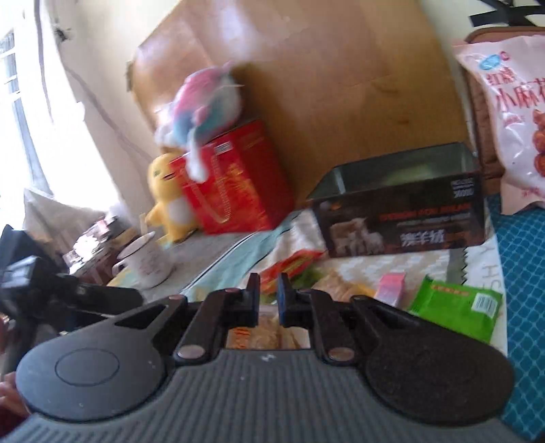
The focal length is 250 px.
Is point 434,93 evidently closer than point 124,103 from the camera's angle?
Yes

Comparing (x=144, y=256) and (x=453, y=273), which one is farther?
(x=144, y=256)

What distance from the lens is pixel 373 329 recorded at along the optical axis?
0.210ft

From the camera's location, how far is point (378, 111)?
1.125ft

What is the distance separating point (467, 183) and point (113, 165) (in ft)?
3.016

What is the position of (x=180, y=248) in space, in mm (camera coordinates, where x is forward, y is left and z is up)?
(579, 208, -66)

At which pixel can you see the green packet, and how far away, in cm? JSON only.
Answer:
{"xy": [456, 303], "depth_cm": 14.3}

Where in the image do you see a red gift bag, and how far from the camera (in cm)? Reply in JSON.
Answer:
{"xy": [238, 181], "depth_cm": 44.8}

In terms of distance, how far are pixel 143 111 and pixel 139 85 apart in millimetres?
88

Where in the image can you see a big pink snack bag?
(511, 112)

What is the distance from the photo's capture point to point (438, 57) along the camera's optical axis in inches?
9.13

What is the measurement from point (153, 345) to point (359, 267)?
0.808 feet

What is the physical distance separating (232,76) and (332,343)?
0.515 metres

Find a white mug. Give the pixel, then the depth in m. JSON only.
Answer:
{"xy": [146, 265], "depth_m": 0.445}

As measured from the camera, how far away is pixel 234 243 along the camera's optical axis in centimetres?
47.3

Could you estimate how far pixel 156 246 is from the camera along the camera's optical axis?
18.44 inches

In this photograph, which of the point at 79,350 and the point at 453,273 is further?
the point at 453,273

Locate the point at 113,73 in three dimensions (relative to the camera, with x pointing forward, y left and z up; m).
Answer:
(0.655, 0.538, 0.514)

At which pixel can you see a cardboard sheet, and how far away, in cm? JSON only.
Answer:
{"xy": [323, 85], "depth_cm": 36.4}

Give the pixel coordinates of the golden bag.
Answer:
(269,336)

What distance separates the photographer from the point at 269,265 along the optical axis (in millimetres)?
351

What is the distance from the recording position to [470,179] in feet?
0.561

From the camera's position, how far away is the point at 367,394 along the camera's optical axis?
41 millimetres
